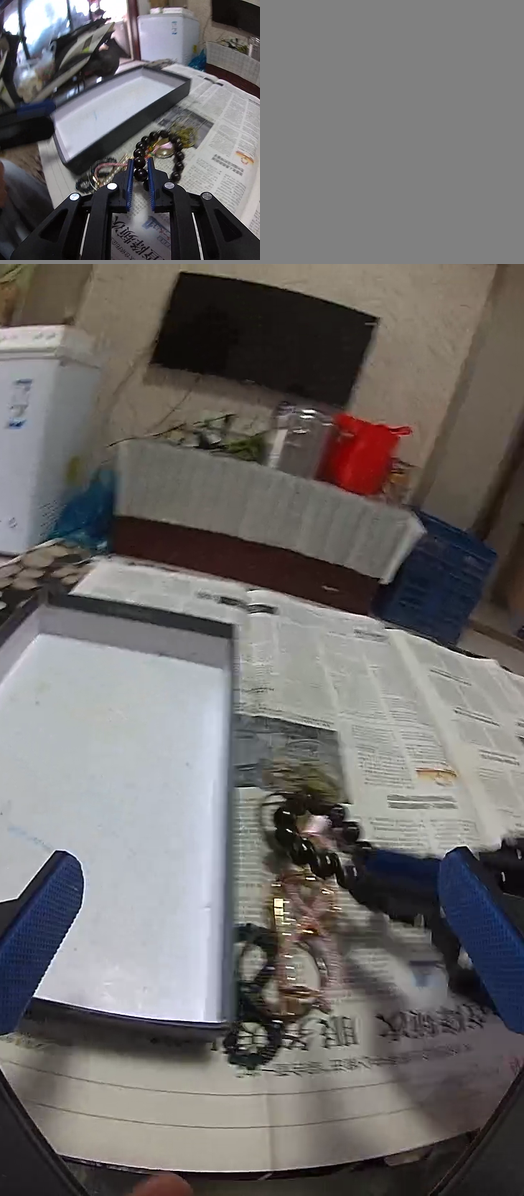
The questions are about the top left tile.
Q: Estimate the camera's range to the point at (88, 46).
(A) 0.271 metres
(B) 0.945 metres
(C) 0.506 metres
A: (B) 0.945 metres
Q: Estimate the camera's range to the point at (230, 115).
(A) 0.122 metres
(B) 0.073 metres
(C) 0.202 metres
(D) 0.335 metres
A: (C) 0.202 metres
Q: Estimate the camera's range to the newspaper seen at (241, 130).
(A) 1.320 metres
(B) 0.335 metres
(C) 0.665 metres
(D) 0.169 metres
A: (D) 0.169 metres
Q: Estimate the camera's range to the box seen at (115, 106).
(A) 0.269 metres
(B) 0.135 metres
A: (A) 0.269 metres
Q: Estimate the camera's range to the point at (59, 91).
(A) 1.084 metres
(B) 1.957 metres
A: (A) 1.084 metres
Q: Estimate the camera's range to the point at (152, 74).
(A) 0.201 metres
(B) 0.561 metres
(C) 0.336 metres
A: (C) 0.336 metres
